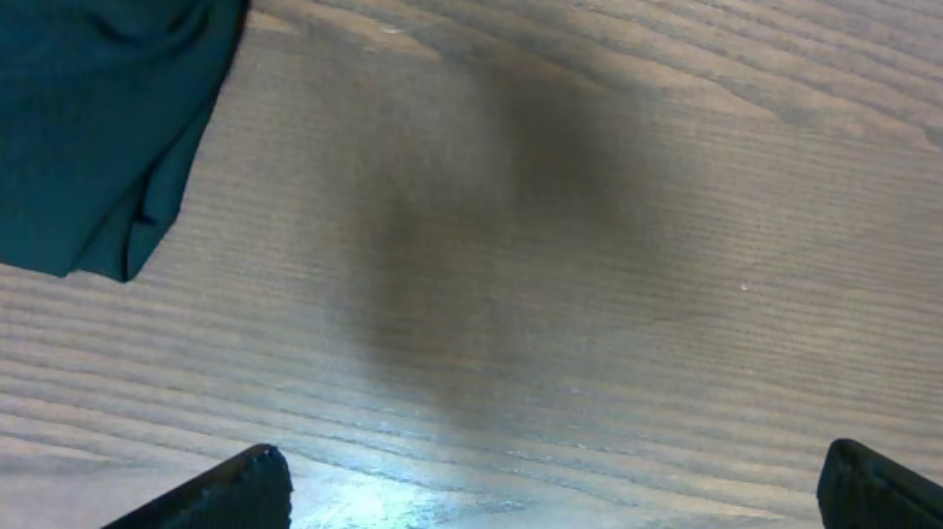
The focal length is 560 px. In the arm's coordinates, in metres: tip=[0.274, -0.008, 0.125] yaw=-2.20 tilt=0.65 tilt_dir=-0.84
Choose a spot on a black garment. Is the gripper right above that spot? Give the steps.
Black garment: at (112, 33)
Spot straight below the gripper: (486, 414)
Offset right in the image: about -0.142 m
Offset up in the image: about 0.135 m
Image right, in the arm's axes = (cos(yaw), sin(yaw)) = (cos(-2.20), sin(-2.20)) = (-0.589, -0.808)
Image up, in the arm's axes = (-sin(yaw), cos(yaw)) = (0.808, -0.589)
Move = offset right * image right + offset up * image up = -0.142 * (-0.589, -0.808) + 0.135 * (0.808, -0.589) = (0.193, 0.035) m
New position = tip + move = (0.274, -0.008) + (0.193, 0.035) = (0.467, 0.027) m
Length of the move = sqrt(0.193^2 + 0.035^2) = 0.196 m
Lined up (within 0.02 m)? 0.196 >= 0.02, so no
